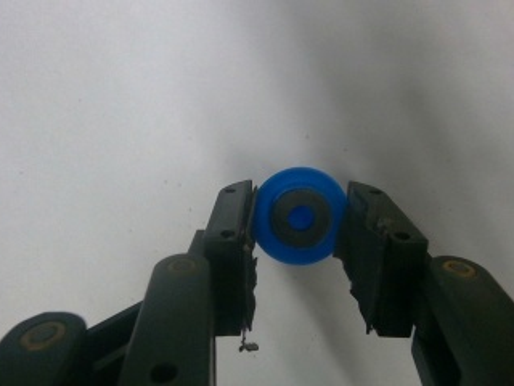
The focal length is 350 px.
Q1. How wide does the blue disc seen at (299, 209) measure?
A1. My estimate is 2.2 centimeters.

